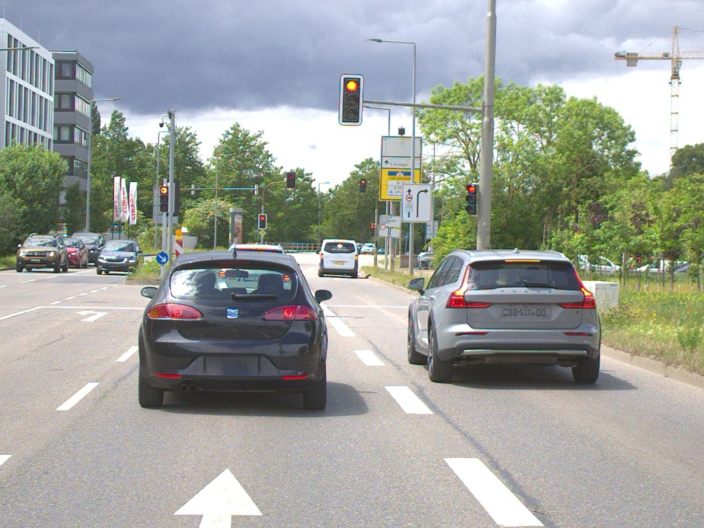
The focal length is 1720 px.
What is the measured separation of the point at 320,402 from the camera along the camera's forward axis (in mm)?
15413

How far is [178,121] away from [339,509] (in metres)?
55.3

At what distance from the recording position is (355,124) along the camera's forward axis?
47.3 m

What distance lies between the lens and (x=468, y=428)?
48.1 feet

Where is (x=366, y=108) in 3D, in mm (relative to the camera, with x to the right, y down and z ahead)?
(397, -4238, 47326)

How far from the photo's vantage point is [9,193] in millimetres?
79500

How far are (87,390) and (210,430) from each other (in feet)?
12.3

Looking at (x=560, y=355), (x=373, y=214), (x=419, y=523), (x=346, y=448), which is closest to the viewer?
(x=419, y=523)

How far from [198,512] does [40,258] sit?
63.2 m

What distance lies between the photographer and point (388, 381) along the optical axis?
764 inches

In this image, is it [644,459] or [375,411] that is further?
[375,411]

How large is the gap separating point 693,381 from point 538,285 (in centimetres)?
273

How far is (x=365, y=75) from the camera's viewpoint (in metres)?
47.3

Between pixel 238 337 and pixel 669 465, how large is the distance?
4.24 meters

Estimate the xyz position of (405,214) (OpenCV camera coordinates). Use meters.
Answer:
(2.43, -2.23, 78.54)

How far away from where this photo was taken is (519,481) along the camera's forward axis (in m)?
11.3

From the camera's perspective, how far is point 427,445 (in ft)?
43.7

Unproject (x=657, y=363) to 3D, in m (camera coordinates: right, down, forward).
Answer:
(3.81, 1.24, 21.56)

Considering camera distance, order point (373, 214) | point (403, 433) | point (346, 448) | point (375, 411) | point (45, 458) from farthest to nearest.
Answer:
point (373, 214), point (375, 411), point (403, 433), point (346, 448), point (45, 458)

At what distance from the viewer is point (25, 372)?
19.3m

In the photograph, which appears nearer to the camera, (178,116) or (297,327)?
(297,327)

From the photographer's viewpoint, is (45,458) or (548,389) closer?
(45,458)

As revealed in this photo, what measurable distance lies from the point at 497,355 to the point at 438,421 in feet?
10.0
